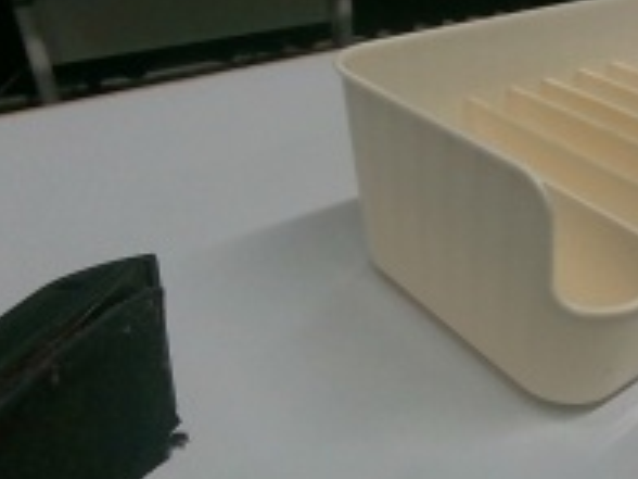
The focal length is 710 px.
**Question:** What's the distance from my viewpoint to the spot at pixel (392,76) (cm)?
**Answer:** 28.6 cm.

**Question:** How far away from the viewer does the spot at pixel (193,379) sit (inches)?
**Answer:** 10.5 in.

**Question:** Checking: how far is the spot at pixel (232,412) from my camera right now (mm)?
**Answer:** 250 mm.

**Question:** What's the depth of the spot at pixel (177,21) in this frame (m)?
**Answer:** 1.985 m.

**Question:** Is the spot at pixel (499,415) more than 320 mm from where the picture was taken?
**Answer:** No.

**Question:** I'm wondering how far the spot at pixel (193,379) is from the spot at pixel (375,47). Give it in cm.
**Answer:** 14.3 cm.

